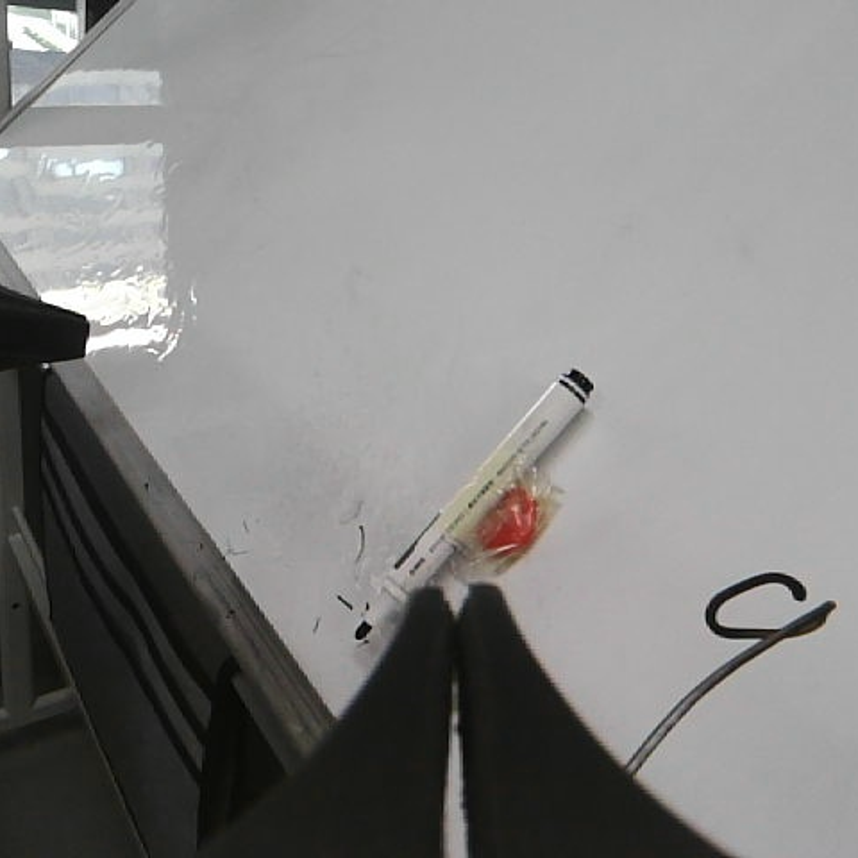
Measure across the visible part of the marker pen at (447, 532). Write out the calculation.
Real span ~ 14.2 cm
Opposite edges: (356, 636), (585, 376)
Apparent span = sqrt((585 - 356)**2 + (636 - 376)**2) = 346 px
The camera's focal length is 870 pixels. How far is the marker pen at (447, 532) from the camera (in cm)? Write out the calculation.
Distance from the camera = focal length * real span / apparent span = 870 * 14.2 / 346 = 35.7 cm
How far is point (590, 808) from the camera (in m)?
0.065
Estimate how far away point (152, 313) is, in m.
0.559
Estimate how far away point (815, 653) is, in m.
0.278
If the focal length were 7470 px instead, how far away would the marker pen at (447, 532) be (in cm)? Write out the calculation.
Distance from the camera = focal length * real span / apparent span = 7470 * 14.2 / 346 = 306.6 cm
